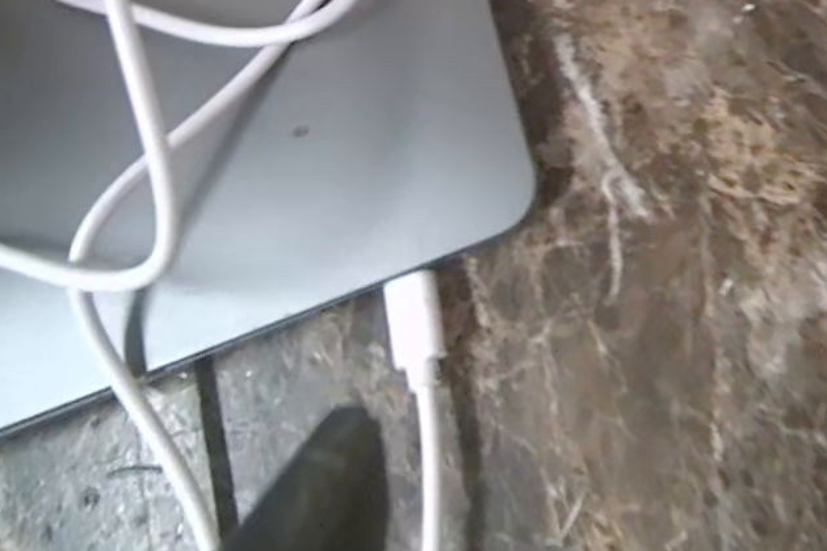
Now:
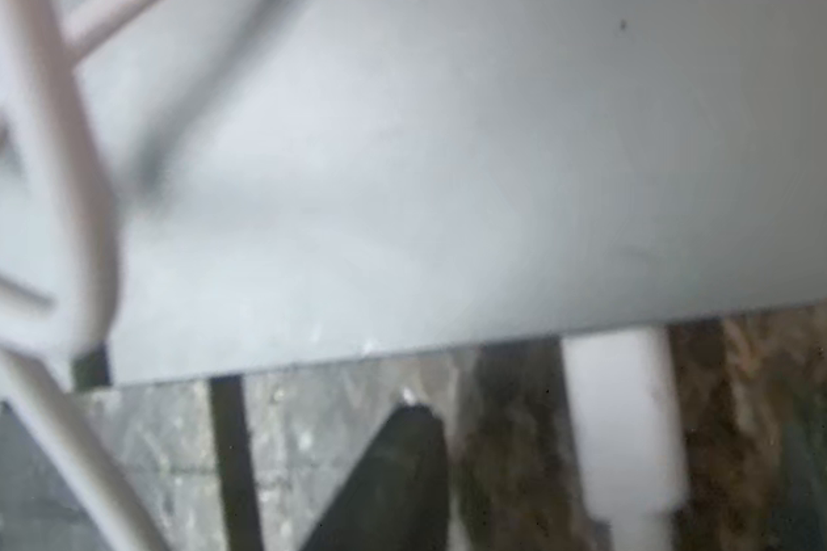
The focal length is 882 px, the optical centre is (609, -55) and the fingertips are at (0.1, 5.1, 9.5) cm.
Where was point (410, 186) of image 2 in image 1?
[303, 229]
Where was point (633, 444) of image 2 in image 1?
[416, 327]
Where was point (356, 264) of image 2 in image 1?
[279, 273]
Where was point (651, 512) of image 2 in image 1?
[426, 358]
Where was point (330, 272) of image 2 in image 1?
[266, 280]
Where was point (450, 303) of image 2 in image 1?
[329, 280]
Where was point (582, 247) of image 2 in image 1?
[387, 237]
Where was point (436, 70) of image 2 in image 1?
[311, 172]
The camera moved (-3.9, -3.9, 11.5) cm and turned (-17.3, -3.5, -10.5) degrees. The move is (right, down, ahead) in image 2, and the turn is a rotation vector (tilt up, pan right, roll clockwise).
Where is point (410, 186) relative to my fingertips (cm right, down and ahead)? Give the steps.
Same point in image 1: (303, 229)
Lens distortion: small
With the camera's turn undone = (303, 229) rotated by (17.3, 3.5, 10.5) degrees = (353, -99)
Disparity in y = -99 − 186 = -285 px
Pixels from centre = -99 − (-55) = -44 px
Depth = (focal length × move down − pixels from centre × move ahead) ÷ disparity = (882 × (-3.9) − (-44) × 11.5) ÷ (-285) = (-3439.8 − (-506)) ÷ (-285) = -2933.8 ÷ (-285) = 10.3 cm
Right of the camera ≈ -2.3 cm
Down from the camera ≈ 2.6 cm
Offset = (right, down, depth) − fingertips = (-2.3, 2.6, 10.3) − (0.1, 5.1, 9.5) = (-2.4, -2.5, 0.8) cm
If I closed now, would that point be between the fingertips? no
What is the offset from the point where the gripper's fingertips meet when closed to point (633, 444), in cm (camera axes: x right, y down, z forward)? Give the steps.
Same point in image 1: (416, 327)
Lens distortion: small
With the camera's turn undone = (416, 327) rotated by (17.3, 3.5, 10.5) degrees = (446, 6)
Disparity in y = 6 − 444 = -438 px
Pixels from centre = 6 − (-55) = 61 px
Depth = (focal length × move down − pixels from centre × move ahead) ÷ disparity = (882 × (-3.9) − 61 × 11.5) ÷ (-438) = (-3439.8 − 701.5) ÷ (-438) = -4141.3 ÷ (-438) = 9.5 cm
Right of the camera ≈ 0.2 cm
Down from the camera ≈ 5.0 cm
Offset = (right, down, depth) − fingertips = (0.2, 5.0, 9.5) − (0.1, 5.1, 9.5) = (0.1, -0.1, 0.0) cm
If I closed now, would that point be between the fingertips? yes
